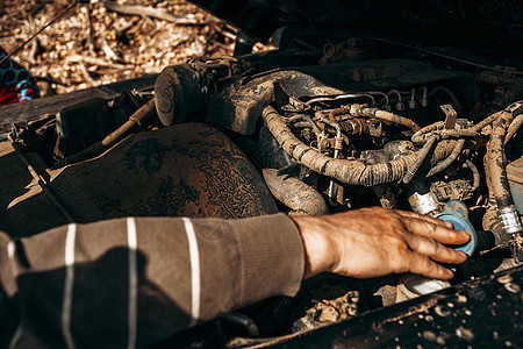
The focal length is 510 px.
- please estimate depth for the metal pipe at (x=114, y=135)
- 30.0 in
